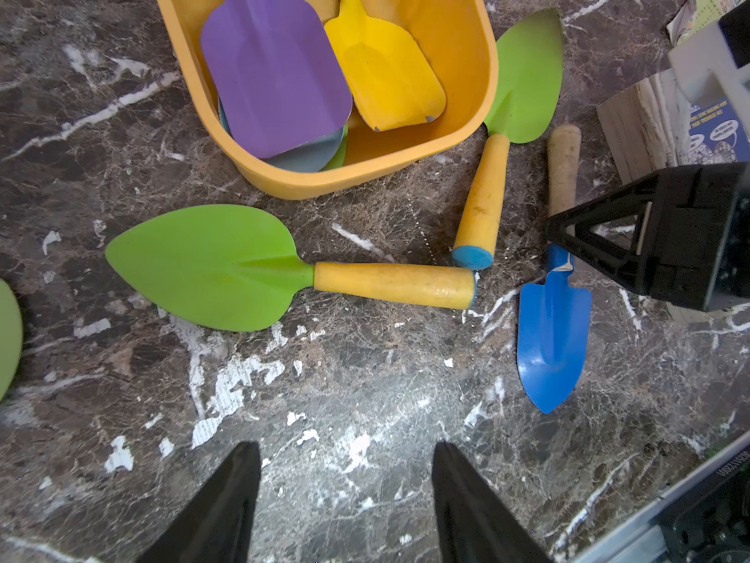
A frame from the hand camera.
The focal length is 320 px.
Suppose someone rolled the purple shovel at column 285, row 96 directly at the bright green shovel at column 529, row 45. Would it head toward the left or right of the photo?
Right
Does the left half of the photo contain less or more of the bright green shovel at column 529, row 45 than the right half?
Less
